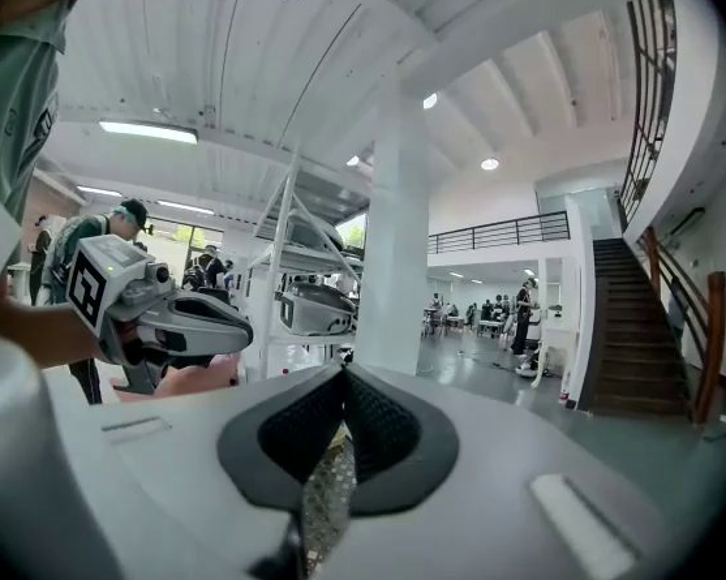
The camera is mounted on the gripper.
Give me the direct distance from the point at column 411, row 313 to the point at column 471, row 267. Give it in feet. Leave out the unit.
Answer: 21.0
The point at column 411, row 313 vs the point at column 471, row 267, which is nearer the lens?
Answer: point at column 411, row 313
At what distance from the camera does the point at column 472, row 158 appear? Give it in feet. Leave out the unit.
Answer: 17.5
